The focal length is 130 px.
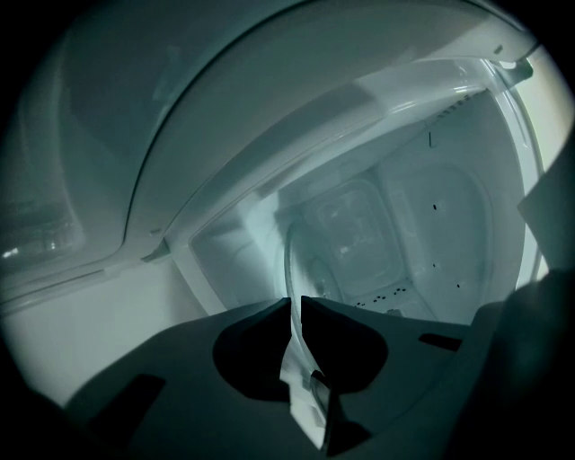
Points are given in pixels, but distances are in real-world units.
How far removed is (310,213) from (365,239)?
0.429 feet

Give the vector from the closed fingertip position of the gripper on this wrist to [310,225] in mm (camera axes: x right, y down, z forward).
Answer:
(32, -58, 176)

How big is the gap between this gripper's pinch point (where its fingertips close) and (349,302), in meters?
0.271

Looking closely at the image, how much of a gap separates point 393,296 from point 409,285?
47mm

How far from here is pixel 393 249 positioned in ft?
0.839

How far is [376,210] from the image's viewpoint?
0.250 metres

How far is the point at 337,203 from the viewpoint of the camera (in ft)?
0.883

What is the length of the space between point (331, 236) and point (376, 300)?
194 millimetres

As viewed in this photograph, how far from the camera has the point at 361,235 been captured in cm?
27.0

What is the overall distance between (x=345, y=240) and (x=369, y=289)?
0.144m

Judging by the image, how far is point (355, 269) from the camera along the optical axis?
28.9 cm

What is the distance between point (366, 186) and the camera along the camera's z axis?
0.244 m

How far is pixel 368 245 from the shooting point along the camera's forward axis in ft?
0.886

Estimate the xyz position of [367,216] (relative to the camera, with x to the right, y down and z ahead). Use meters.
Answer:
(0.155, -0.023, 0.259)

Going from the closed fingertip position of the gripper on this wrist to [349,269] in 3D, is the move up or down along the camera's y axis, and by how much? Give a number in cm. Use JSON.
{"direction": "down", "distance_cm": 4.1}

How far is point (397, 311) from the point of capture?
0.702 feet

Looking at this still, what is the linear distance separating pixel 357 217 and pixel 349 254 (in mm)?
84

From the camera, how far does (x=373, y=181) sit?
0.236 metres

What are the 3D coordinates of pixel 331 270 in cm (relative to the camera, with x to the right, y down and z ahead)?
(9.3, 9.9, 30.0)

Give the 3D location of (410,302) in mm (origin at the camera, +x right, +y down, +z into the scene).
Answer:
(253, 159, 213)

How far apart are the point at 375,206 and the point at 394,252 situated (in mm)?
114
